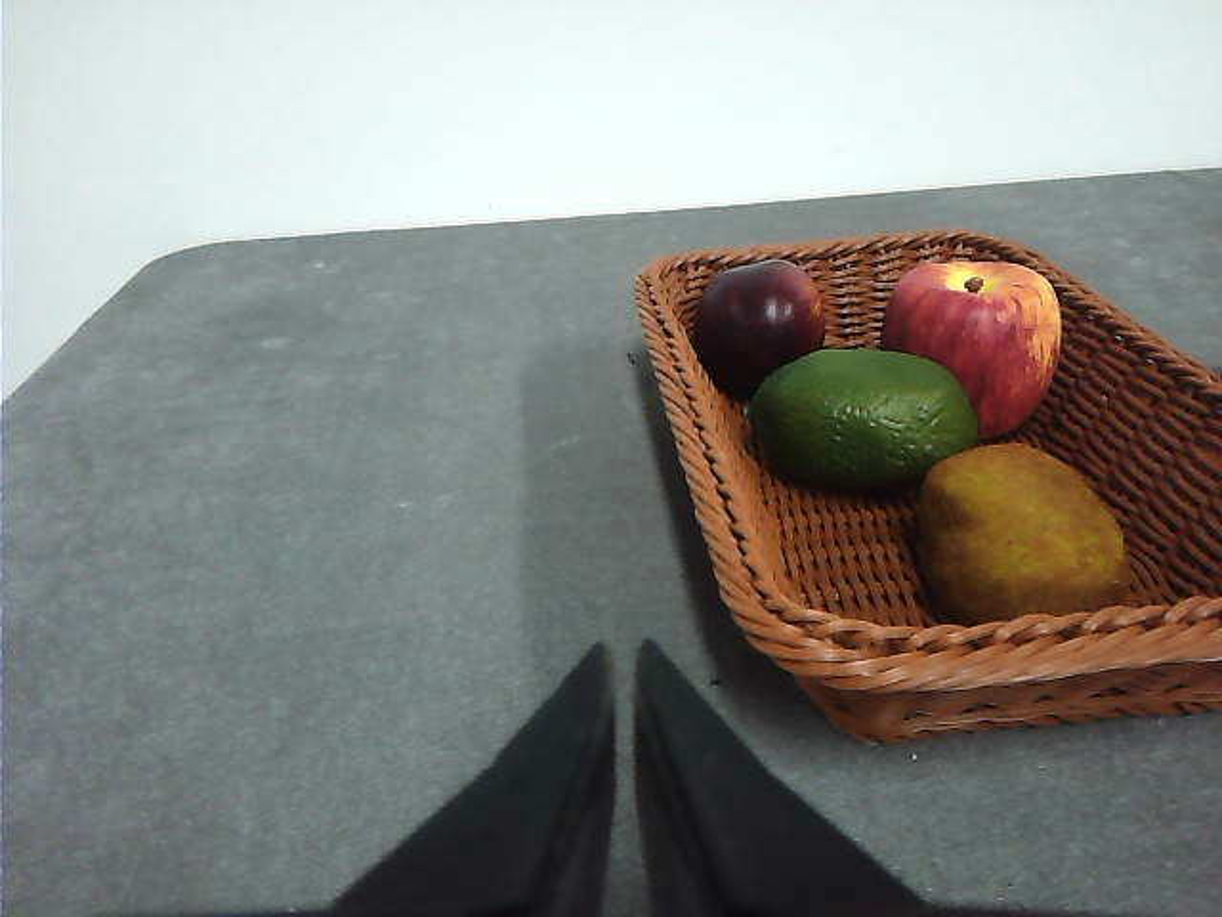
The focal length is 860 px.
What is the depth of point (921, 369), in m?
0.325
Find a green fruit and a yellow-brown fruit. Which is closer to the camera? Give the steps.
Green fruit: pixel (863, 413), depth ≈ 31.5 cm
Yellow-brown fruit: pixel (1018, 530), depth ≈ 25.5 cm
Comparison: 25.5 < 31.5
Answer: yellow-brown fruit
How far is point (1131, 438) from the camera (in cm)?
32.7
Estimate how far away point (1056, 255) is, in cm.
59.3
